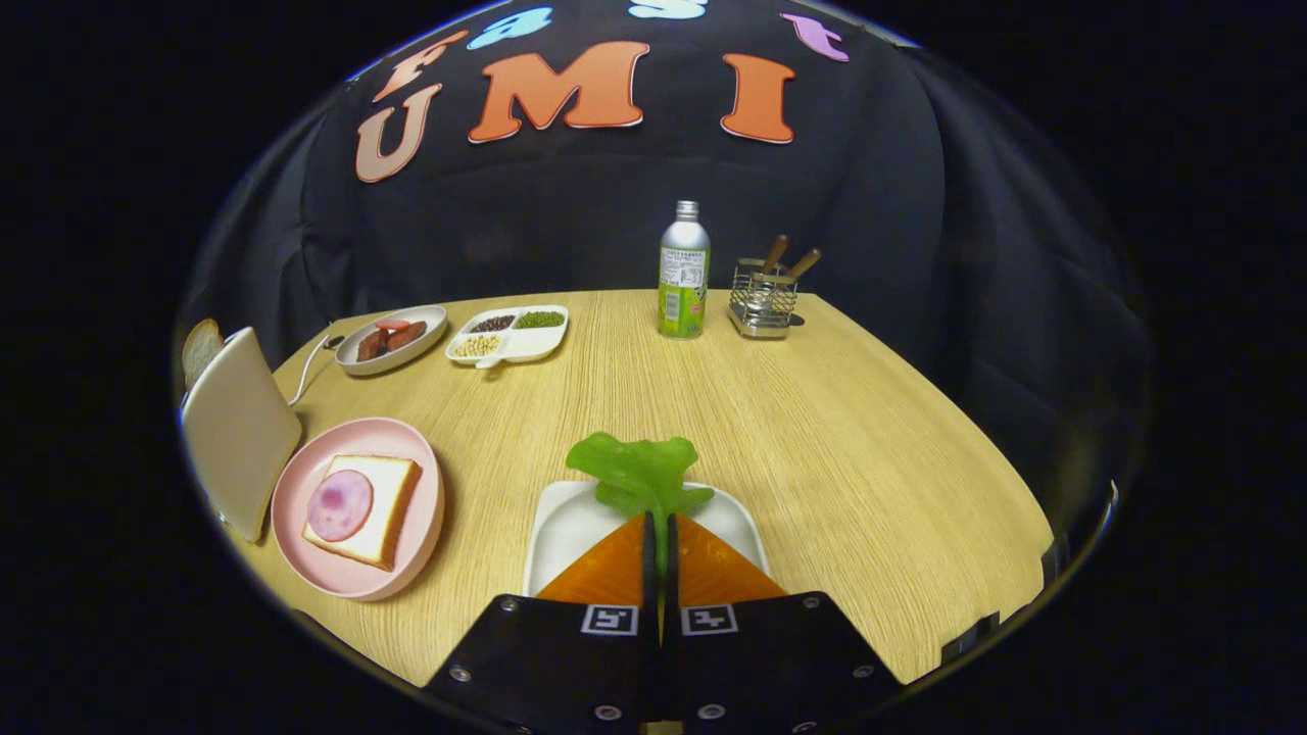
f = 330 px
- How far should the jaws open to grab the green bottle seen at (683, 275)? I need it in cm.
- Around 6.5 centimeters, I'd say.
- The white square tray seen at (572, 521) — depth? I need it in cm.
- 20.3 centimeters from the camera.
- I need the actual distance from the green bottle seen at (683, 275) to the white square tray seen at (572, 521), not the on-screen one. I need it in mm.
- 347 millimeters or so.
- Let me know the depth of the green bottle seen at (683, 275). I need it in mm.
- I'd estimate 409 millimeters.
